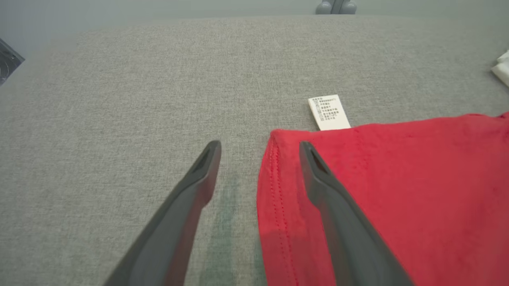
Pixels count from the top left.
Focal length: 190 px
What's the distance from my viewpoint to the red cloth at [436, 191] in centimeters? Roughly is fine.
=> The red cloth at [436, 191] sits about 13 centimetres away.
